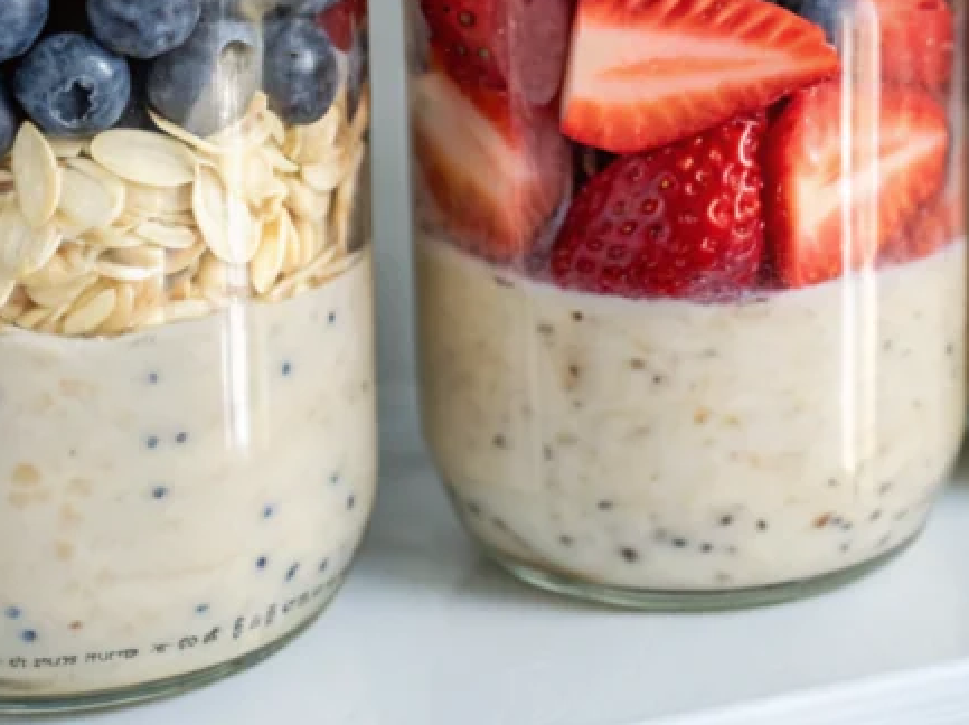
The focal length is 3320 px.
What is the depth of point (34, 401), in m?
0.430
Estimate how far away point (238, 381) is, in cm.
44.5
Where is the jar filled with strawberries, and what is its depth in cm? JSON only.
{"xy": [685, 124], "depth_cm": 44.7}
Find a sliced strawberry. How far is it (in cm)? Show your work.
Position in the image: (679, 61)
Edges: (565, 79), (824, 39)
Size in pixels = sqrt((824 - 565)^2 + (79 - 39)^2) = 262 px
Physical size: about 3.5 cm
Depth = focal length * physical size / size in pixels = 3320 * 3.5 / 262 = 44.4 cm
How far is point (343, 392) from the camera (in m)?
0.466
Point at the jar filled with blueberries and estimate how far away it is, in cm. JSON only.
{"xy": [45, 175], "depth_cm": 42.0}
